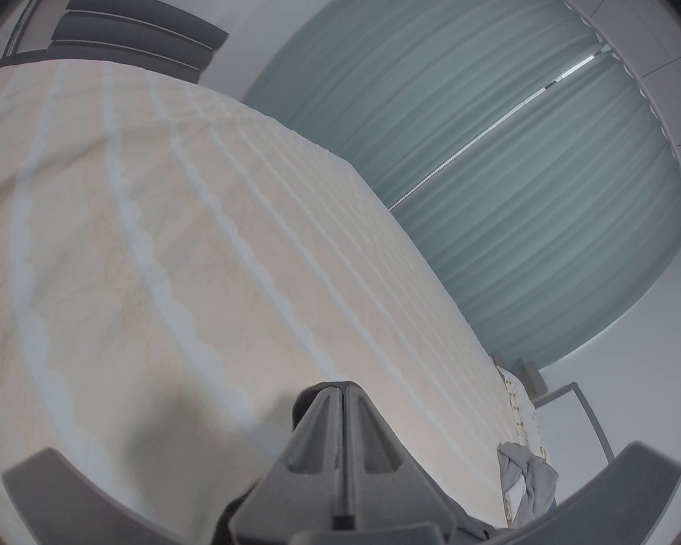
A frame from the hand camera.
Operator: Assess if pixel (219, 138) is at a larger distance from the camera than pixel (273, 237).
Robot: Yes.
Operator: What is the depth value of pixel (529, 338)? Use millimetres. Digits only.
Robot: 1173
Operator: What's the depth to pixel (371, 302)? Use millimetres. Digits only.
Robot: 286
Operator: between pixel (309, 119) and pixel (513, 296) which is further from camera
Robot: pixel (309, 119)
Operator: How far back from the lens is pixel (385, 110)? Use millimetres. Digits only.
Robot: 1141
